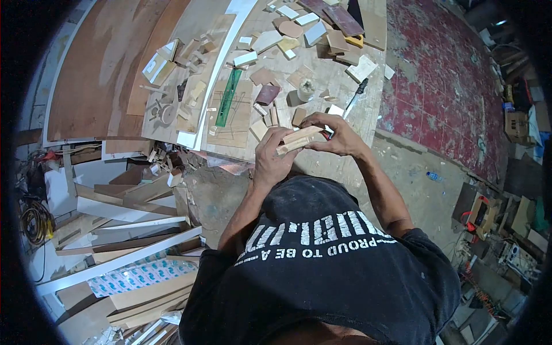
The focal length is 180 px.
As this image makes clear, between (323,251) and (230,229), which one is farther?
(230,229)

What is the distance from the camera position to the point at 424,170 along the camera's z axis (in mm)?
1327

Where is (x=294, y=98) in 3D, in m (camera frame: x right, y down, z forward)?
(0.033, -0.314, 0.648)

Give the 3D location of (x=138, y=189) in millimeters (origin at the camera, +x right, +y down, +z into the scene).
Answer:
(-1356, 105, 1209)

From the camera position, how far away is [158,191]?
4.530ft

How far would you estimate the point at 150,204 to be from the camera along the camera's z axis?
4.370ft

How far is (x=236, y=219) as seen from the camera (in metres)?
0.39

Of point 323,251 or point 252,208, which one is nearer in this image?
point 323,251

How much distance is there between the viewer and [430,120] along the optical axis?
44.24 inches

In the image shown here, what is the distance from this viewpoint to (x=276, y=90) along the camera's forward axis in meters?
0.62

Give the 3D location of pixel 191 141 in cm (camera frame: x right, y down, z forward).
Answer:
(-40.3, -15.9, 67.2)

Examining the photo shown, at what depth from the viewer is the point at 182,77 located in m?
0.65

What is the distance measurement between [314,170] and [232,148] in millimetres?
343

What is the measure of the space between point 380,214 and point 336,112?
40.5 centimetres

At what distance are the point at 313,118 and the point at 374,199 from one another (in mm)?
244

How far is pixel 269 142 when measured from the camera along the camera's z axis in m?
0.34

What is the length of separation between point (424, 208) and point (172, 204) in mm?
2607

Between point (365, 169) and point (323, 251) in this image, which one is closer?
point (323, 251)

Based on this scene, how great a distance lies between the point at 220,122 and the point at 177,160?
1.12 meters

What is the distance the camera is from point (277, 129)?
1.165 feet

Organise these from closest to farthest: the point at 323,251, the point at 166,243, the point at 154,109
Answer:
the point at 323,251 < the point at 154,109 < the point at 166,243

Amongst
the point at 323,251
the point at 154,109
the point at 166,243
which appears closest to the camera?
the point at 323,251

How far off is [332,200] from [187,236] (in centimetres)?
171.4
